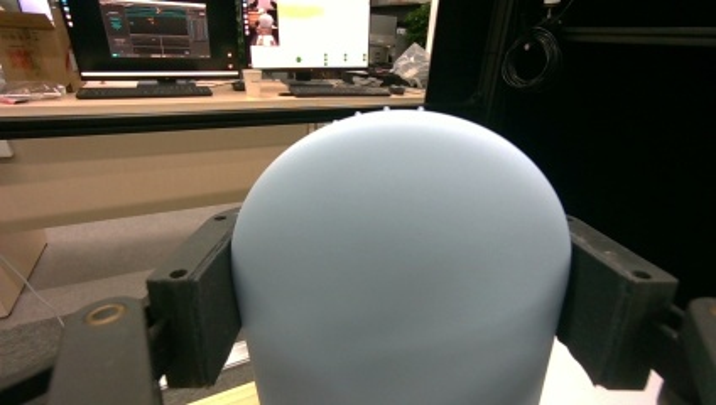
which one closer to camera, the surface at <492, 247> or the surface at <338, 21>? The surface at <492, 247>.
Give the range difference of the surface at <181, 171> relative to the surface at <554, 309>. 134.0 cm.
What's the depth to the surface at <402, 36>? 447.9 cm.
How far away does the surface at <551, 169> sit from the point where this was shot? 115.2 cm.
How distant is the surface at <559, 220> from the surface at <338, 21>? 191.2 cm.
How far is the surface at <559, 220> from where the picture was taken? 7.8 cm.
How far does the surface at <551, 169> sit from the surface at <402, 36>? 385.1 cm.
